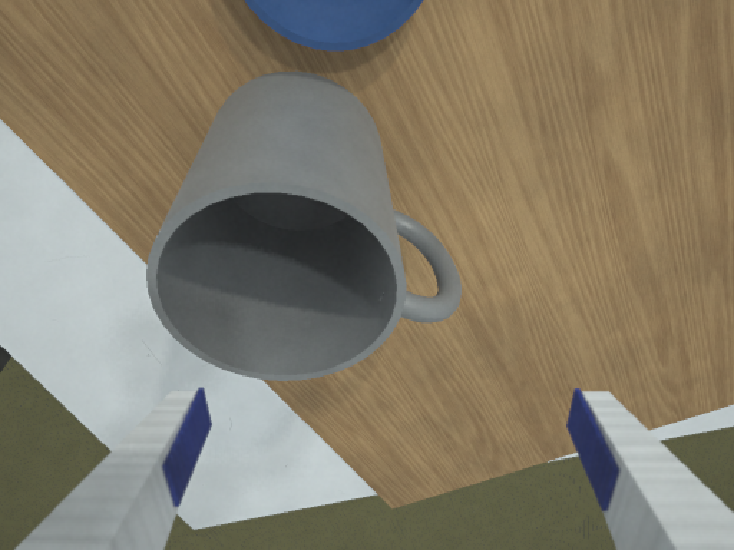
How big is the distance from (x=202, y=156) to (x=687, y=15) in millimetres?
204

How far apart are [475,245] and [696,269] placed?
0.443ft

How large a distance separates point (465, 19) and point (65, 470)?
66.66 inches

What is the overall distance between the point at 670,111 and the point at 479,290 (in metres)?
0.129

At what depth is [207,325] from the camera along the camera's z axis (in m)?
0.185

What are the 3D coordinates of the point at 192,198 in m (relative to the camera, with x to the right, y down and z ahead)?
(-0.049, -0.021, 0.142)

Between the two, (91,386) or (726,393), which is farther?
(726,393)

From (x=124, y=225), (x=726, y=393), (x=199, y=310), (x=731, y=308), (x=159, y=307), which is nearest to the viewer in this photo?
(x=159, y=307)

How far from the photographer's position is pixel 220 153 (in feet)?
0.525

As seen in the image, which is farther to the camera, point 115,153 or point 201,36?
point 115,153

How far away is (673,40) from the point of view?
21.7 centimetres

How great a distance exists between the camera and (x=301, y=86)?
20.2 cm

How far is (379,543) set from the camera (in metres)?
1.853

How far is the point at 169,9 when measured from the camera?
20.0cm

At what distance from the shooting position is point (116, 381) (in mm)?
332

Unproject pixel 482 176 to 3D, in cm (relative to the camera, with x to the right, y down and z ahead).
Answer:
(5.7, -4.9, 25.2)

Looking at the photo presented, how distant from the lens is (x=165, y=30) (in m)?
0.204
